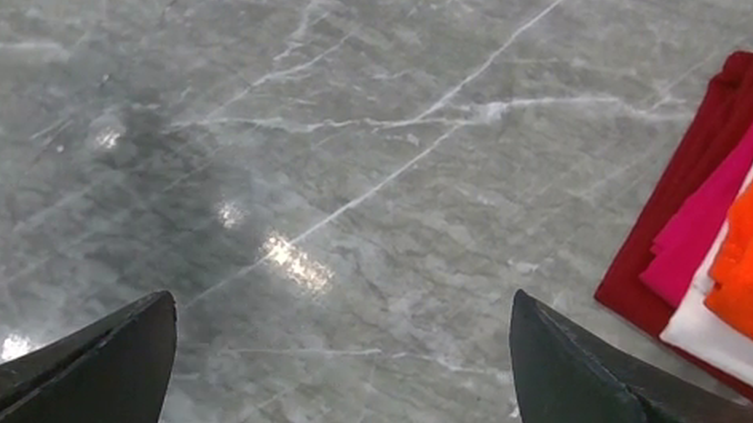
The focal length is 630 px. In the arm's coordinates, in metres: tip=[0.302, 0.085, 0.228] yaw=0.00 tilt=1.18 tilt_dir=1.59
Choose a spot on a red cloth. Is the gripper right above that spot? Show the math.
Red cloth: pixel (741, 90)
Spot straight below the gripper: (376, 380)
Offset right in the image ≈ 0.224 m
Offset up in the image ≈ 0.169 m
Image right, in the arm's axes = (cos(yaw), sin(yaw)) = (cos(0.00), sin(0.00)) = (1.000, 0.000)
Image up, in the arm's axes = (-sin(yaw), cos(yaw)) = (0.000, 1.000)
Move = offset right × image right + offset up × image up = 0.224 × (1.000, 0.000) + 0.169 × (0.000, 1.000) = (0.224, 0.169) m
Goal = tip + move = (0.302, 0.085) + (0.224, 0.169) = (0.526, 0.254) m
Length of the move = √(0.224² + 0.169²) = 0.281 m
Lined up (within 0.02 m)? 0.281 ≥ 0.02, so no
